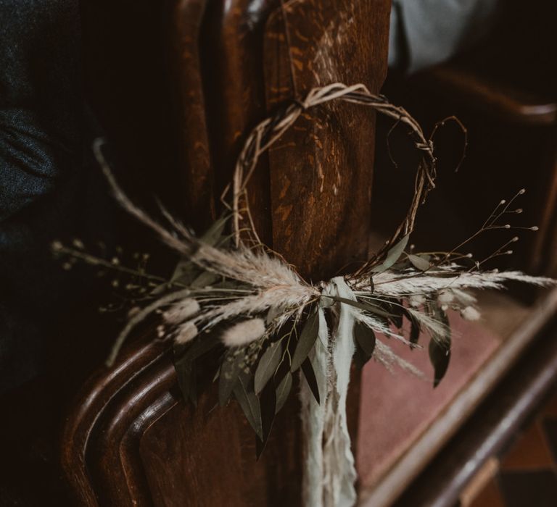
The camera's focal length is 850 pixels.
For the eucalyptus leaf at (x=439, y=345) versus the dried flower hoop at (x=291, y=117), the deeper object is the eucalyptus leaf.
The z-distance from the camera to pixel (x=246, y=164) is 69.1 centimeters.
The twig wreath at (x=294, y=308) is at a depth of 76.7 centimeters.
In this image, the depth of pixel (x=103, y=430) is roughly 74.2 centimeters.
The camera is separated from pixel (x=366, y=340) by 79.3 centimeters.
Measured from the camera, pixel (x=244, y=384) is 76.6 centimeters away.
